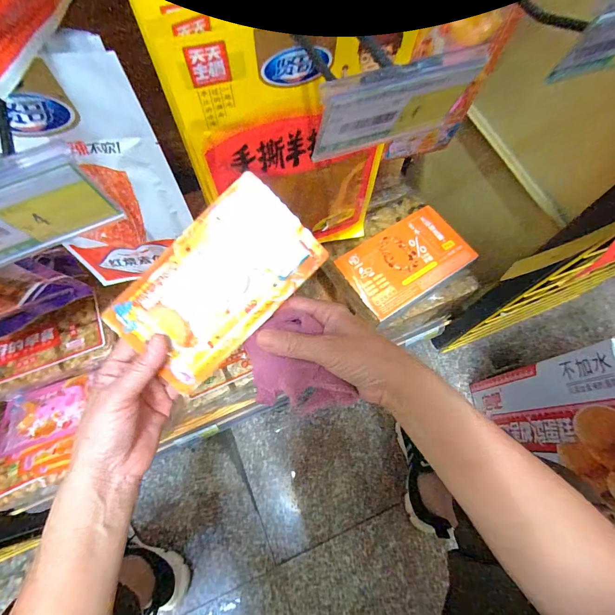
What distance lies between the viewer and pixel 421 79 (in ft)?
0.50

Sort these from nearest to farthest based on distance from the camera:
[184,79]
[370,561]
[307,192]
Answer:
[184,79], [307,192], [370,561]

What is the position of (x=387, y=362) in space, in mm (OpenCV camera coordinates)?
(61, 42, 265)

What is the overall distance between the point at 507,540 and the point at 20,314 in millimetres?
523

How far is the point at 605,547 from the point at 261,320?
0.940 feet

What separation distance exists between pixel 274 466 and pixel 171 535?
9.42 inches

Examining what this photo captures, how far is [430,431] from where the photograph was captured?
0.27 m

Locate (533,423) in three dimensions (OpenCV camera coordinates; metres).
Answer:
(0.382, 0.197, 0.585)

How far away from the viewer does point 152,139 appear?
0.832ft

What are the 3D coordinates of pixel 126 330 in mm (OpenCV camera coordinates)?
(-151, 20, 289)

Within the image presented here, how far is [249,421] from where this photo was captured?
75.3cm

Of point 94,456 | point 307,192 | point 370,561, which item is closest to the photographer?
point 94,456

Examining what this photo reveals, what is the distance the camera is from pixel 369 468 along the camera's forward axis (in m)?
0.73

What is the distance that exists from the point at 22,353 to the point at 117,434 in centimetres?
39.6

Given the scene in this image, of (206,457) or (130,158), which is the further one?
(206,457)

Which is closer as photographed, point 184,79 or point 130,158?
point 184,79

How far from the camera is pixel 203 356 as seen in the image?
294mm

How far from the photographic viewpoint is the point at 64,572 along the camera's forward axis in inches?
9.45

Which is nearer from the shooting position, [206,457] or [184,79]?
[184,79]

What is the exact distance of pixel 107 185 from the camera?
0.940 feet

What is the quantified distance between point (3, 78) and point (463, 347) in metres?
0.87

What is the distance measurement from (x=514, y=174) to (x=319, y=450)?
2.040ft

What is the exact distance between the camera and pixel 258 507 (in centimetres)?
70.2
